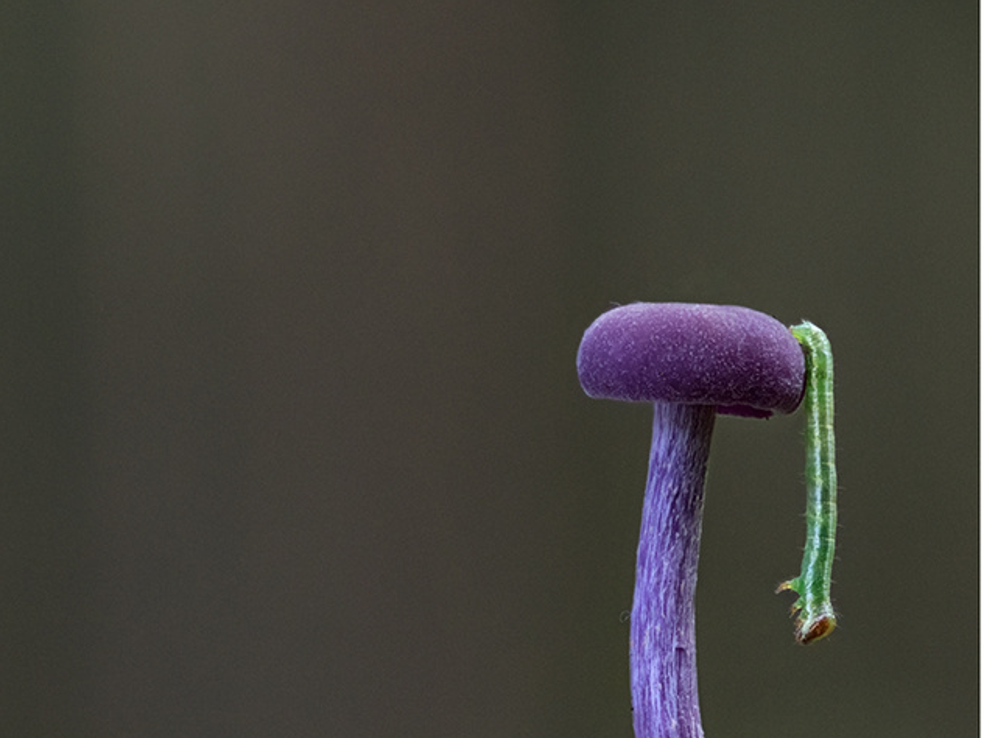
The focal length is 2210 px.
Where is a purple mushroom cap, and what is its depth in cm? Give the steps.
Location: (693, 357)
Endpoints: (579, 347), (805, 369)
Size in pixels = √((805 − 579)² + (369 − 347)²) = 227 px
True size ≈ 1.5 cm
Distance = focal length × true size / size in pixels = 2210 × 1.5 / 227 = 14.6 cm
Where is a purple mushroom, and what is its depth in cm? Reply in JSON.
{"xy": [665, 665], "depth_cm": 15.9}
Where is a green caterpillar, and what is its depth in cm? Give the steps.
Location: (818, 491)
Endpoints: (808, 643), (818, 330)
Size in pixels = √((818 − 808)² + (643 − 330)²) = 313 px
True size ≈ 2.2 cm
Distance = focal length × true size / size in pixels = 2210 × 2.2 / 313 = 15.5 cm
